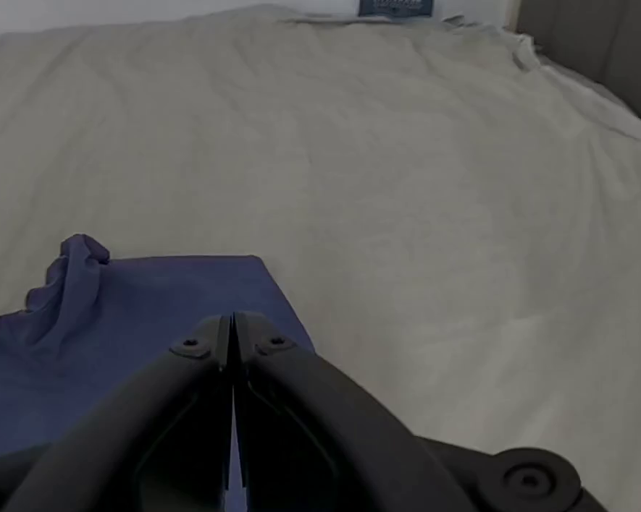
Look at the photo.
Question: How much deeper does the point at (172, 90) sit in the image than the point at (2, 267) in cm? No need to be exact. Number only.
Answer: 21

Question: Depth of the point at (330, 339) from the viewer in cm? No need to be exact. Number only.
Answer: 30

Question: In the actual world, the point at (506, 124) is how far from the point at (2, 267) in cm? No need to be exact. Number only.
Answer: 58

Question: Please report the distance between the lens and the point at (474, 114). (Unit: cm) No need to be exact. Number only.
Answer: 50

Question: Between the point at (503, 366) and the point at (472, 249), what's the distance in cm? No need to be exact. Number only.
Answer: 11

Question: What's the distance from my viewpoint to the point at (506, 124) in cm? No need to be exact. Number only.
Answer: 48

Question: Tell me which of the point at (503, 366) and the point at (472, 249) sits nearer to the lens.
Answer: point at (503, 366)

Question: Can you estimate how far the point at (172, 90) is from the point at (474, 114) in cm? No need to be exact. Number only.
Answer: 41

